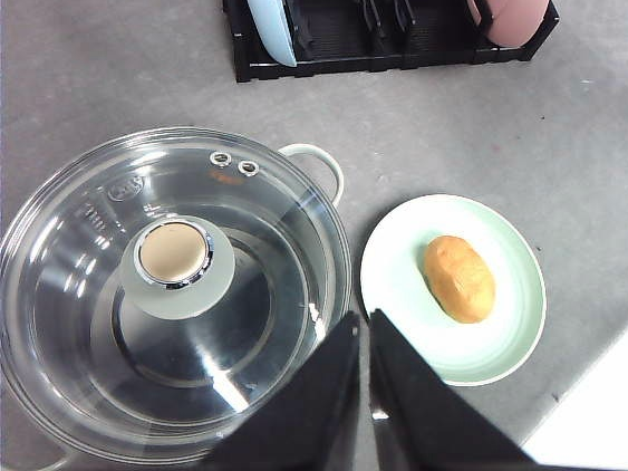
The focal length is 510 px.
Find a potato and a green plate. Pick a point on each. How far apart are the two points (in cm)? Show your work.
Potato: at (457, 279), depth ≈ 51.0 cm
Green plate: at (390, 269), depth ≈ 55.1 cm
Gap in the image plane ≈ 6.6 cm
Depth gap = 55.1 - 51.0 = 4.1 cm
Distance = √(gap in the image plane² + depth gap²) = √(6.6² + 4.1²) = 7.8 cm
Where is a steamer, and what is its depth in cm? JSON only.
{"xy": [167, 294], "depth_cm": 32.5}
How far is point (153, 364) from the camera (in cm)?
43.6
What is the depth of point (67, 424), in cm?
31.9
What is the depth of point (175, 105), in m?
0.583
